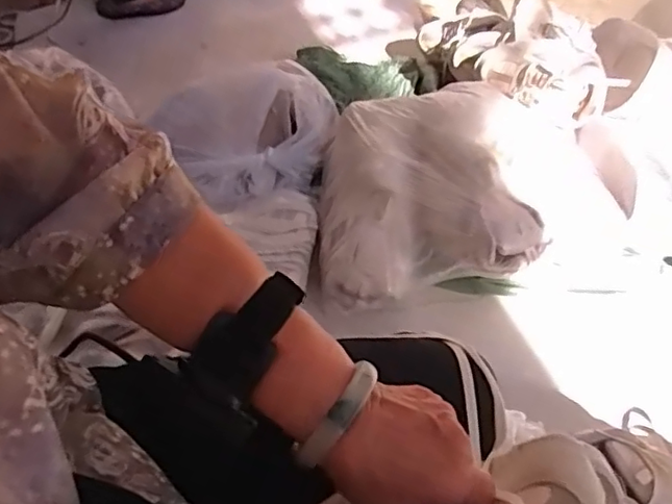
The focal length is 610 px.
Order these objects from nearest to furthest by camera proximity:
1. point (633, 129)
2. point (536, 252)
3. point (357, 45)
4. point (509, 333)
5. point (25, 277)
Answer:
point (25, 277)
point (536, 252)
point (509, 333)
point (633, 129)
point (357, 45)

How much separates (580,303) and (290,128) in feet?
1.797

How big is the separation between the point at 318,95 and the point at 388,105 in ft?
0.413

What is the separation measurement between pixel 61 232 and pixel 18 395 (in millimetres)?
83

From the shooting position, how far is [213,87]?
0.985 m

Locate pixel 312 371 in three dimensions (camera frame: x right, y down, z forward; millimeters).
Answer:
(-12, 60, 308)

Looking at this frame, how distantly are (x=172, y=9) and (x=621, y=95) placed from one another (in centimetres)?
113.7

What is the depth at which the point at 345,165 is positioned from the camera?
0.991m

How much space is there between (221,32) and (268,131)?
674 mm

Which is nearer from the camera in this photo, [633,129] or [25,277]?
[25,277]

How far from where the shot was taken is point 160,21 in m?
1.593

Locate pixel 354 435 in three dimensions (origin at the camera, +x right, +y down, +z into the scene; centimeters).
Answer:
(1.0, 9.5, 31.6)

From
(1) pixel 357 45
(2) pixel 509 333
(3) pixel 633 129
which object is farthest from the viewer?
(1) pixel 357 45

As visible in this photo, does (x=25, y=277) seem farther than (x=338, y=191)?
No

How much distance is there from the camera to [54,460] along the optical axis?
8.89 inches

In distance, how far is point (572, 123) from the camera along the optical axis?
1076mm

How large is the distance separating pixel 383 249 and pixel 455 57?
482 mm

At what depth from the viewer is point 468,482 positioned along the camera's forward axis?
0.321 m

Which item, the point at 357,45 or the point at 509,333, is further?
the point at 357,45

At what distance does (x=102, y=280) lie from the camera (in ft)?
0.963

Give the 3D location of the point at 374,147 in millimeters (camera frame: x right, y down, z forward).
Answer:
(61, -165, 959)

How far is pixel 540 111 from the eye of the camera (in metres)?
1.075

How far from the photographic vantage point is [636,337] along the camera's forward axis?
0.975 m
